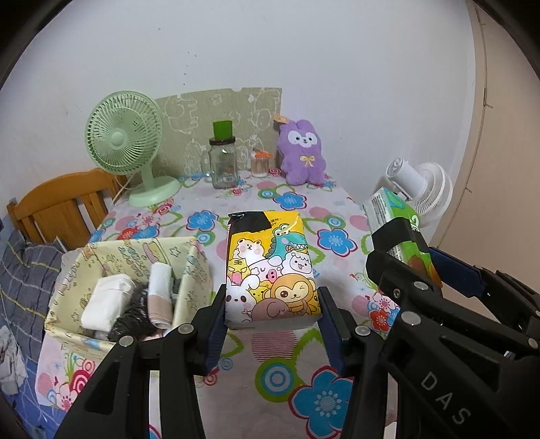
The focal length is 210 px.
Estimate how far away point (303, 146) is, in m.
0.56
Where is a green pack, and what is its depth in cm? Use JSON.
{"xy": [400, 226], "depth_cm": 10.9}
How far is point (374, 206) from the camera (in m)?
0.13
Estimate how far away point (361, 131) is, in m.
0.66
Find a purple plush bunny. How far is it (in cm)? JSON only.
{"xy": [302, 157], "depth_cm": 55.7}
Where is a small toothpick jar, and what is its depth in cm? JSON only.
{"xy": [260, 165], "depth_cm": 60.6}
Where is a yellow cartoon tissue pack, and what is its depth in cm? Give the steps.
Position in the image: (270, 267)
Edge pixels: (225, 270), (312, 270)
Size in pixels = 312 − 225 = 87 px
True size ≈ 4.7 cm
Distance = focal length × true size ÷ size in pixels = 210 × 4.7 ÷ 87 = 11.3 cm
